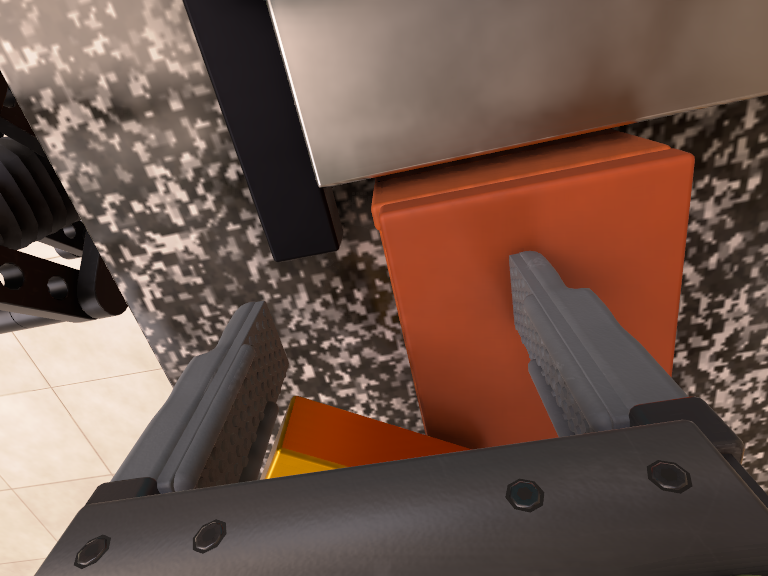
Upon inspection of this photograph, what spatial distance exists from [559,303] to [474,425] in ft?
0.28

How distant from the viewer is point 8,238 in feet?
1.43

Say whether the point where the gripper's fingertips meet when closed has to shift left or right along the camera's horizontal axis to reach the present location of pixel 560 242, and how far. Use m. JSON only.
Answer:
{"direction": "right", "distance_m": 0.054}

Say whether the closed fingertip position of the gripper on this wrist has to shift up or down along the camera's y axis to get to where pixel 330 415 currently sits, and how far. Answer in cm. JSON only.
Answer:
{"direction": "down", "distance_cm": 3.9}

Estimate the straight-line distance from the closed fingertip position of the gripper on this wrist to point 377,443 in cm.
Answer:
4.9

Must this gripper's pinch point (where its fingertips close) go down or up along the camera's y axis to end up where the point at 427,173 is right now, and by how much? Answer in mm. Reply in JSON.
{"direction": "up", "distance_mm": 54}

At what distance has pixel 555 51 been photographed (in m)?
0.14

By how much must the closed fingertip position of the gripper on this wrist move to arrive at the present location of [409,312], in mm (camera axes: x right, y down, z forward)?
(6, 0, 2)

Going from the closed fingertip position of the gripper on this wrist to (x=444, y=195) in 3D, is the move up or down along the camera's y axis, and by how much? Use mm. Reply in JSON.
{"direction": "up", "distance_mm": 39}

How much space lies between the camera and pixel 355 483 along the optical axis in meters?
0.06

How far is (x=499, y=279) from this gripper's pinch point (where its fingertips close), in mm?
39

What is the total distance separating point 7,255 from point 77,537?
1.427ft

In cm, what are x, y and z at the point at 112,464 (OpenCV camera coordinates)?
(-99.6, 64.7, 160.2)

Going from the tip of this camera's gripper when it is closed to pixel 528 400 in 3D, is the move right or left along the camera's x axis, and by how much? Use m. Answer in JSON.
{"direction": "right", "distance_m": 0.054}

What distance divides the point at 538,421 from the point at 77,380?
1660 mm

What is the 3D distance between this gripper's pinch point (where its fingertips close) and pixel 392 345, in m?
0.08

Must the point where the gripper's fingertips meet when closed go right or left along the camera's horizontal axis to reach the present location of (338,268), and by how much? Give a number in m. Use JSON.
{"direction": "left", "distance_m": 0.025}

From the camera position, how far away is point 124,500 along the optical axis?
2.75 inches

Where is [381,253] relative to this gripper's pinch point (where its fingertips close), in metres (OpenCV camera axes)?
(-0.004, -0.025, 0.057)

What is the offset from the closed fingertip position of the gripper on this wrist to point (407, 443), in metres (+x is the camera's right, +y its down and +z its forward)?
(0.006, 0.050, 0.013)
